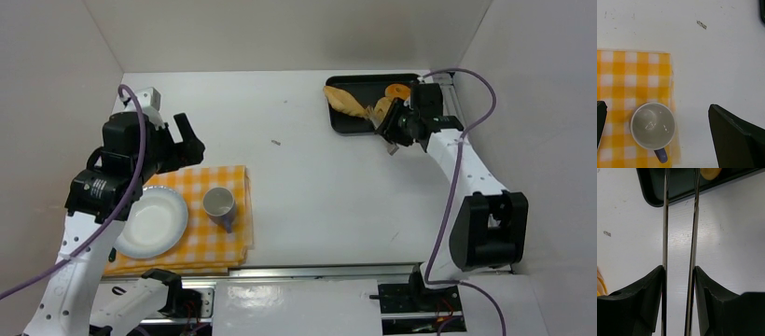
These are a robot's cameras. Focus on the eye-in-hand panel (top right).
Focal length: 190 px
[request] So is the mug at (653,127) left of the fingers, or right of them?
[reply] left
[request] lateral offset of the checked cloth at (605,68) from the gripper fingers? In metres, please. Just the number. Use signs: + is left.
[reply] 0.117
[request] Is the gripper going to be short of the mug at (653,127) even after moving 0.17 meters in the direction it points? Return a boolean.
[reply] False
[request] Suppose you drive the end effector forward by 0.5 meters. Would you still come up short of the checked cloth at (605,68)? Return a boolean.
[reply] False
